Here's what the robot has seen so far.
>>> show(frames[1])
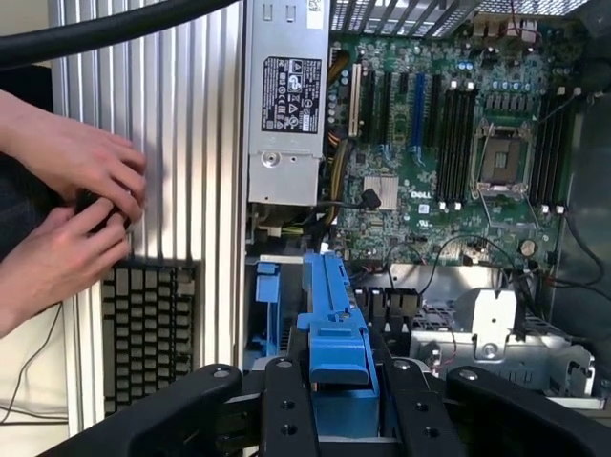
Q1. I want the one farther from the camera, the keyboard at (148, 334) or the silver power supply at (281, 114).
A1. keyboard

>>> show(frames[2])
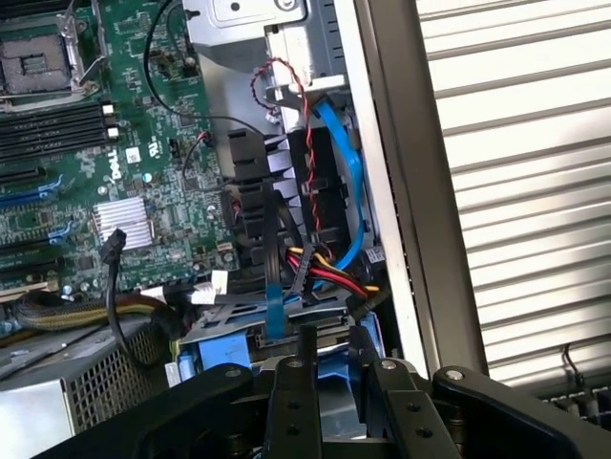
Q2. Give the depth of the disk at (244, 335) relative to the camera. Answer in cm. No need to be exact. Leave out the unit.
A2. 21

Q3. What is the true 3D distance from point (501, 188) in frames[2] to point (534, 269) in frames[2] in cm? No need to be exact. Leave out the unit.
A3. 9

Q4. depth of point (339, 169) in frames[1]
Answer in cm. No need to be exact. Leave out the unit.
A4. 40

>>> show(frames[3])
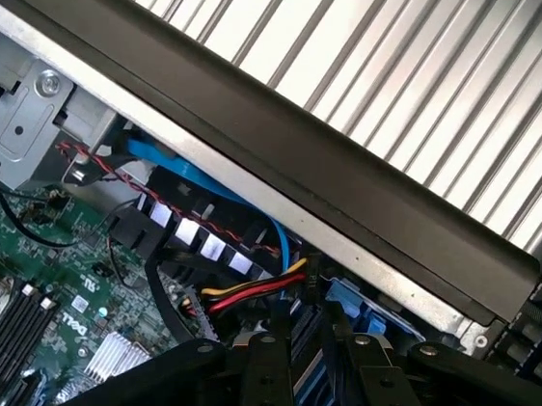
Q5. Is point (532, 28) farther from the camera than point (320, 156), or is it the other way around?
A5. point (532, 28)

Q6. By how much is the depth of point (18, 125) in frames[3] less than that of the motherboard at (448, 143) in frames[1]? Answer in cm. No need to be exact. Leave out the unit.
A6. 22

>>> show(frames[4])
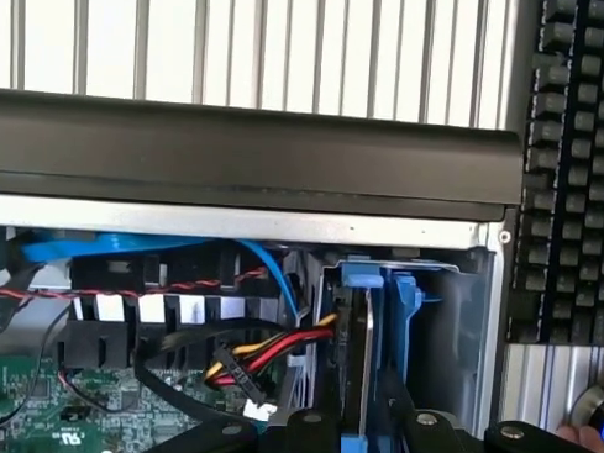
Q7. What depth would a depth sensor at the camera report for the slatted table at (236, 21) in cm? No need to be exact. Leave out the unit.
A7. 35

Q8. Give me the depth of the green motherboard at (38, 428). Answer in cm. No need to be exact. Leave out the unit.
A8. 33

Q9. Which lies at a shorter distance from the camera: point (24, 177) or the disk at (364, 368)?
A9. point (24, 177)

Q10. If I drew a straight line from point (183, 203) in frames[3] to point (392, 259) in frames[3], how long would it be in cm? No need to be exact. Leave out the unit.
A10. 14

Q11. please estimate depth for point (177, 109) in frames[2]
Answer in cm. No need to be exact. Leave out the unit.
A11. 35

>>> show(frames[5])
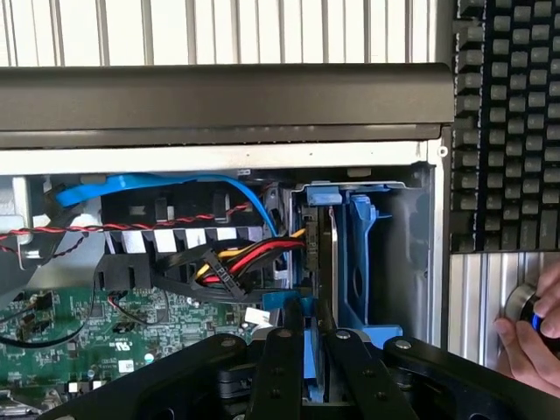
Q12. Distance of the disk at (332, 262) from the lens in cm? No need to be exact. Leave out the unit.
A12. 18

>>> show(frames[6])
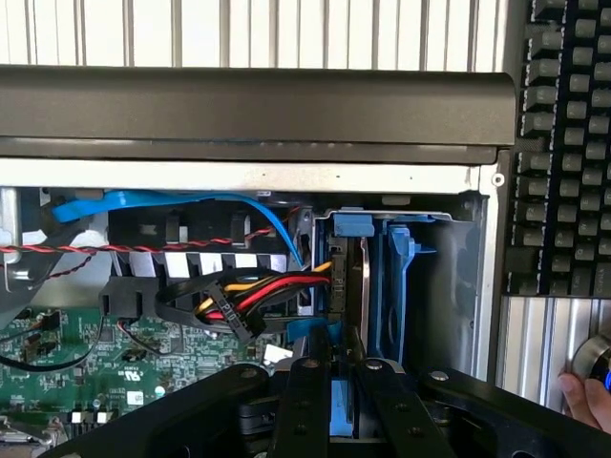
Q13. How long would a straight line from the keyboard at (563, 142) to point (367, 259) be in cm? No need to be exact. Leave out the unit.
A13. 21

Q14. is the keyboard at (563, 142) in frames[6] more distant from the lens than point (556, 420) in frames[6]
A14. yes

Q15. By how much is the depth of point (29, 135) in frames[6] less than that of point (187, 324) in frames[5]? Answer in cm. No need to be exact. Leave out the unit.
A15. 17

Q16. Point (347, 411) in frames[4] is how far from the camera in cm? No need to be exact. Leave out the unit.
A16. 21

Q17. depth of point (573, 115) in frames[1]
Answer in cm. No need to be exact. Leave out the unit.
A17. 48

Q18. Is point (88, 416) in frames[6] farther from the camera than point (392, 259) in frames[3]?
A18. yes

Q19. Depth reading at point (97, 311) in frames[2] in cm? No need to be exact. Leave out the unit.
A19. 26

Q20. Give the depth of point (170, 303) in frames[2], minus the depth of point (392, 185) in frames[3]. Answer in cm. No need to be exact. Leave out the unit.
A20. 13

